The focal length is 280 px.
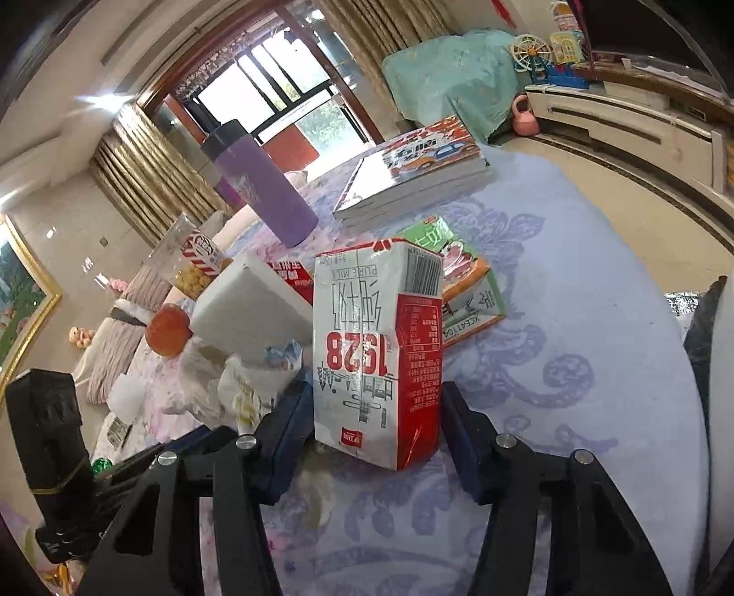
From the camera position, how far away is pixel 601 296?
9.6 cm

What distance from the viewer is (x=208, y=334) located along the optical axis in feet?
0.444

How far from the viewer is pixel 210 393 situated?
0.460 feet

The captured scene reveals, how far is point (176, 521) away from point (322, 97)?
11.686 feet

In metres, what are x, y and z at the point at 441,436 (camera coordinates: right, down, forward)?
(0.026, 0.047, 0.103)

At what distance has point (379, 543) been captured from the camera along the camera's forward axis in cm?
8.5

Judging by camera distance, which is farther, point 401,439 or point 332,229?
point 332,229

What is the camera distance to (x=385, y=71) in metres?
1.493

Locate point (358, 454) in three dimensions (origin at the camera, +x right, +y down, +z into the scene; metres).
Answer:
(-0.006, 0.050, 0.095)

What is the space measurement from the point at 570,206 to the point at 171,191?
255.1cm

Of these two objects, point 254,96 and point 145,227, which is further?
point 254,96

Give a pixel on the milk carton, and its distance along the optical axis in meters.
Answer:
(376,349), 0.094 meters

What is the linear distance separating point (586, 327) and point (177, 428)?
341 mm

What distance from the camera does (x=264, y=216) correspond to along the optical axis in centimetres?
32.1

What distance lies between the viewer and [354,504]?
0.333 ft

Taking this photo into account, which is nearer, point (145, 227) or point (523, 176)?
point (523, 176)

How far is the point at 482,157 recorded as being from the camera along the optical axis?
0.197 metres
